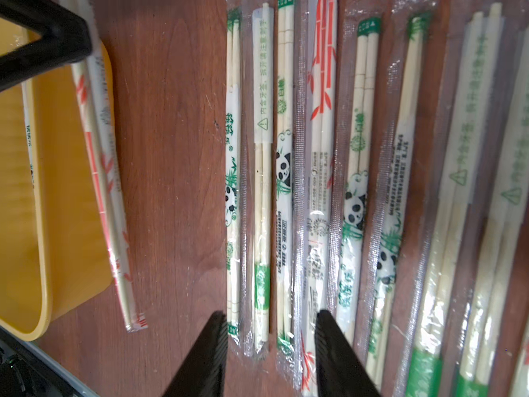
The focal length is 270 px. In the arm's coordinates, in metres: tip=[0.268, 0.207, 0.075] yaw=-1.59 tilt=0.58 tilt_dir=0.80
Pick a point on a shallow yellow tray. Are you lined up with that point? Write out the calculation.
Shallow yellow tray: at (25, 246)
Where the gripper would land: (324, 267)
Error right in the image ≈ -0.324 m
Error up in the image ≈ -0.035 m (measured in the arm's xy plane; from this camera angle, the point appears above the landing spot)
Image right, in the arm's axes = (cos(yaw), sin(yaw)) = (cos(-1.59), sin(-1.59)) = (-0.019, -1.000)
Image up, in the arm's axes = (-sin(yaw), cos(yaw)) = (1.000, -0.019)
Move = error right × image right + error up × image up = -0.324 × (-0.019, -1.000) + (-0.035) × (1.000, -0.019) = (-0.029, 0.325) m
Goal = tip + move = (0.268, 0.207) + (-0.029, 0.325) = (0.239, 0.532) m
Distance to move = √((-0.029)² + 0.325²) = 0.326 m
Lined up (within 0.02 m)? 0.326 ≥ 0.02, so no
